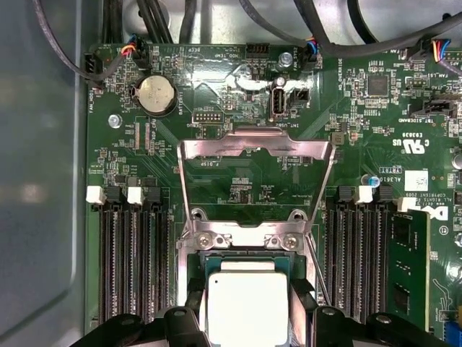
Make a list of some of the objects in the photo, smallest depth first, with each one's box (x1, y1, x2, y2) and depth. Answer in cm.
1. black USB port: [271, 87, 286, 118]; 14.7 cm
2. silver coin cell battery: [131, 74, 178, 117]; 15.3 cm
3. black memory slot: [378, 205, 391, 312]; 15.3 cm
4. black memory slot: [357, 205, 372, 322]; 15.4 cm
5. black memory slot: [113, 206, 126, 315]; 15.5 cm
6. black memory slot: [98, 207, 111, 325]; 15.5 cm
7. black memory slot: [343, 207, 354, 316]; 15.5 cm
8. black memory slot: [132, 207, 144, 317]; 15.5 cm
9. black memory slot: [324, 206, 336, 302]; 15.6 cm
10. black memory slot: [154, 210, 169, 310]; 15.7 cm
11. green motherboard: [86, 45, 462, 338]; 15.9 cm

